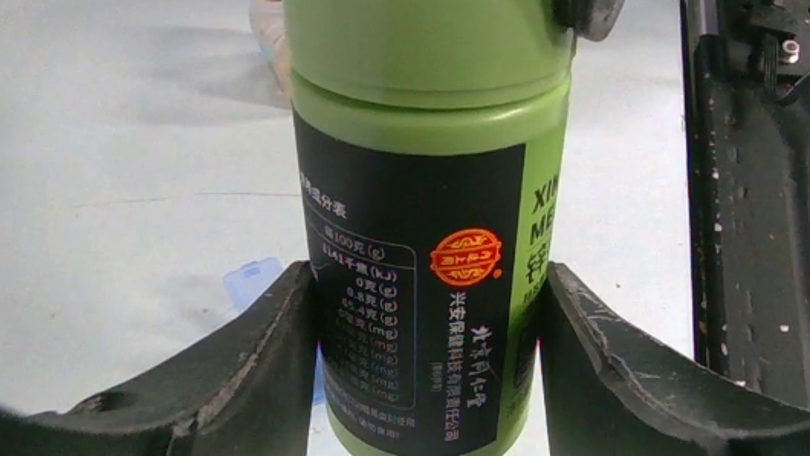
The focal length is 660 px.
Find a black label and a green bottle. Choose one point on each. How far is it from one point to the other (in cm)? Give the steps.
Black label: pixel (410, 216), depth ≈ 10.6 cm
Green bottle: pixel (433, 52), depth ≈ 9.1 cm
Difference across the image ≈ 2.3 cm
Depth difference = 10.6 - 9.1 = 1.5 cm
Total distance = sqrt(difference across the image^2 + depth difference^2) = sqrt(2.3^2 + 1.5^2) = 2.7 cm
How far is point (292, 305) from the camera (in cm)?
11.8
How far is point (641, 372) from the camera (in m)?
0.087
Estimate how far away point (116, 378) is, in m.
0.341
